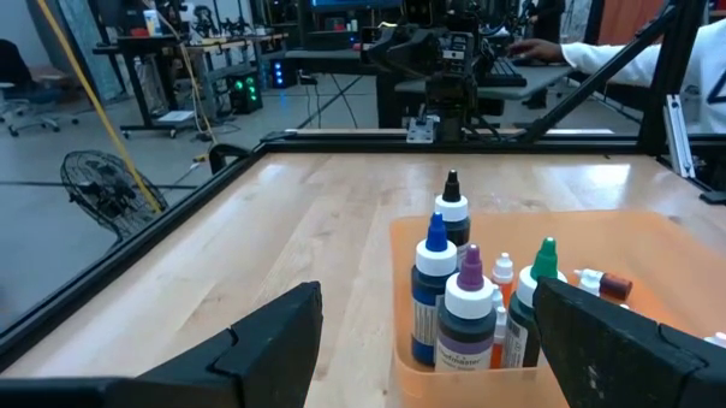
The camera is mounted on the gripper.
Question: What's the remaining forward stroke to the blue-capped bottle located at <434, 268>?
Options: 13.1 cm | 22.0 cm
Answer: 13.1 cm

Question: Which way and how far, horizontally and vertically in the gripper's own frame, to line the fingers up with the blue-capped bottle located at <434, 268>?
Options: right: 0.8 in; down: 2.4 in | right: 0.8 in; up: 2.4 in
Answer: right: 0.8 in; down: 2.4 in

